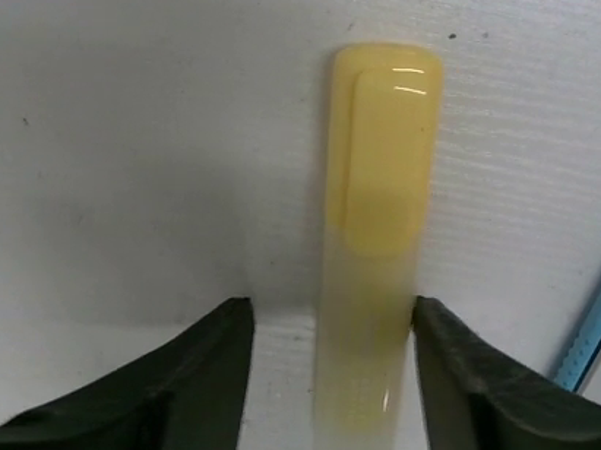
dist the spot at pixel 484,336 to the spot at pixel 240,310 (cm)? A rough figure will do. Don't use digits. Seven centimetres.
What distance is the spot at pixel 597,238 from the camera at (cm)? A rough figure will do. Don't use digits. Fourteen centimetres.
Give an estimate of the distance between the spot at pixel 597,238 and the spot at pixel 291,402. I need it in cm. A rough figure will do. Don't use digits. Ten centimetres.
Relative to the camera, is the spot at pixel 211,449 nearer than the spot at pixel 240,310? Yes.
What's the distance from my viewpoint to the spot at pixel 291,402 (cm)? A rough figure will do. Don't use digits. Sixteen centimetres.
What distance separates the spot at pixel 557,95 from the camera (cm)? A rough figure will do. Don't use digits. Thirteen centimetres.
Distance from camera to the spot at pixel 130,253: does it exceed 8 centimetres? Yes.
Does the spot at pixel 484,336 sit beyond the 7 centimetres mark from the camera? Yes.
